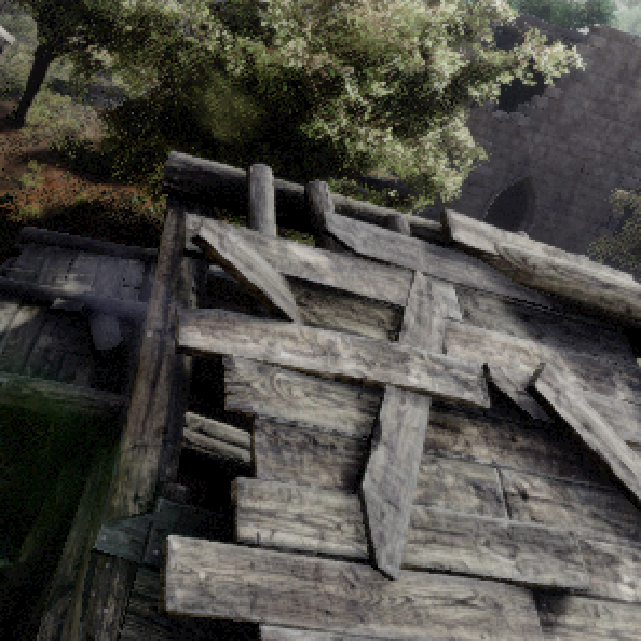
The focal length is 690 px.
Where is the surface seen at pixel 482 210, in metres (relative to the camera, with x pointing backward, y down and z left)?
(-27.00, -4.24, -5.85)

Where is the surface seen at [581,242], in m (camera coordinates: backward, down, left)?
(-28.51, -3.19, -9.62)

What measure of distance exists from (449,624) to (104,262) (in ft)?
26.1

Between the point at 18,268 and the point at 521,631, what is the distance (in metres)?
7.94

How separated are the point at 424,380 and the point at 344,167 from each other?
28.4 ft

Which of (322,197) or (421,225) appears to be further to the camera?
(421,225)

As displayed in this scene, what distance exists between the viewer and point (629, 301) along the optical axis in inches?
284

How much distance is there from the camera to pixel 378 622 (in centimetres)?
467

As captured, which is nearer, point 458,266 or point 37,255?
point 458,266

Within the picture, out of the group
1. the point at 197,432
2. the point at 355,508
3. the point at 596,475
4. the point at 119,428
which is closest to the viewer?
the point at 355,508

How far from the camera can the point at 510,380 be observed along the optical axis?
615cm

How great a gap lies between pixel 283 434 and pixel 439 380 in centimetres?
145

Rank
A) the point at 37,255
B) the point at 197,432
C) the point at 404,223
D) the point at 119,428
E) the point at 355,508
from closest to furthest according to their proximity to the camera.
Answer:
the point at 355,508 < the point at 404,223 < the point at 119,428 < the point at 197,432 < the point at 37,255

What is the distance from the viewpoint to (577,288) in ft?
23.3

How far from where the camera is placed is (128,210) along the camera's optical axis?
18.0 meters

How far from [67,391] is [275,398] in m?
3.49

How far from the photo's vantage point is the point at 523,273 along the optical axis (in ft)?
23.0

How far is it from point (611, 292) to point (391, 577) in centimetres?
378

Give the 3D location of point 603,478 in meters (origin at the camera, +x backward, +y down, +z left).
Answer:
(-6.33, 1.16, -2.14)

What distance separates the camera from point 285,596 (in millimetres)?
4426

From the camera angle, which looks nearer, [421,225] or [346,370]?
[346,370]

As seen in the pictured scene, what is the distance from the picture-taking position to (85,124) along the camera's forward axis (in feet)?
71.6

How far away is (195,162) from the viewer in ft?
21.1
